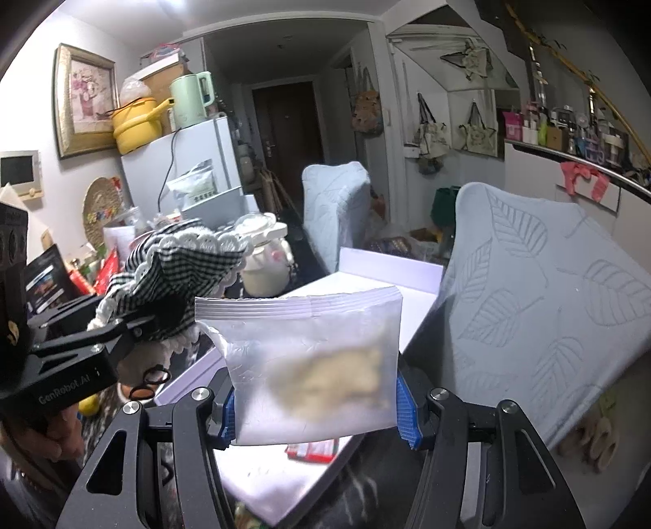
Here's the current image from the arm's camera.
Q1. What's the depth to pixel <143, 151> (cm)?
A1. Its depth is about 74.5 cm.

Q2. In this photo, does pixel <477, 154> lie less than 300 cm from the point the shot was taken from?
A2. yes

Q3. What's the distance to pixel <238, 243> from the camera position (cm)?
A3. 14.4 cm from the camera.

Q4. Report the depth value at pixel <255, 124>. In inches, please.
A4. Around 120.9 in.

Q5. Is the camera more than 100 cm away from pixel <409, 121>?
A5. yes

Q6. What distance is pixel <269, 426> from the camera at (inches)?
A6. 3.1 in, roughly.

